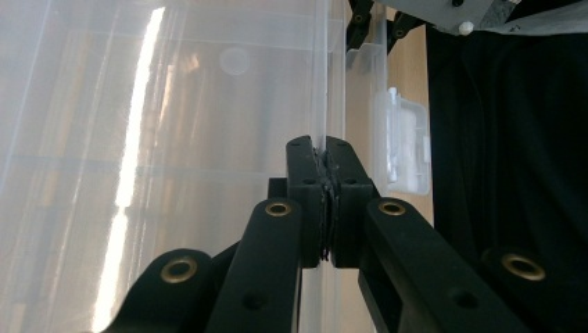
[request] For this image, determine the depth of the white latch at (405, 149). [mm]
[reply] 220
[request] Which is closer to where the photo was taken from, pixel (391, 129) or pixel (294, 219)?
[reply] pixel (294, 219)
[request] I need to know which is nearer the camera, pixel (572, 18) or pixel (391, 113).
[reply] pixel (391, 113)
